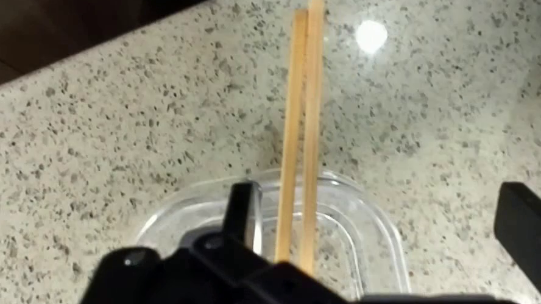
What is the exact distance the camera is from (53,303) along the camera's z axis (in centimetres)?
26.0

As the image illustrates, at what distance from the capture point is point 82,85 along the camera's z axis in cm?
27.9

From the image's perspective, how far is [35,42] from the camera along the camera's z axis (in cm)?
73.6

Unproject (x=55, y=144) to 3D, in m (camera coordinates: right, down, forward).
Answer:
(-0.127, -0.005, 0.274)

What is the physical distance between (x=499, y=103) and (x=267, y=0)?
157 millimetres

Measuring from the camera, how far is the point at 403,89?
0.270 meters

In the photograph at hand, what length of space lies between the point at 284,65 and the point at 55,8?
2.788 ft

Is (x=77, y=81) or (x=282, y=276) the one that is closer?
(x=282, y=276)

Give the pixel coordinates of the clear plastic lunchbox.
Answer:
(384,229)

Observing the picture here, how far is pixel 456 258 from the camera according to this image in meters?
0.255

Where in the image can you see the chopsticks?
[293,120]

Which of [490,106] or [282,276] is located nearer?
[282,276]

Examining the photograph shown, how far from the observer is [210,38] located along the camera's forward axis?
281 millimetres

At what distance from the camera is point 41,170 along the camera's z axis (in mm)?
272

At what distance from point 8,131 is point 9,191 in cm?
3.6

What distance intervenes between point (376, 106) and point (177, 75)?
0.123 meters

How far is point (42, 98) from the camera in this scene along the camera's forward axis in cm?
27.9

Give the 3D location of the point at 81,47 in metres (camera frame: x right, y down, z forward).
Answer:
(-0.420, -0.233, 1.029)

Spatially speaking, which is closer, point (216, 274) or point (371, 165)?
point (216, 274)
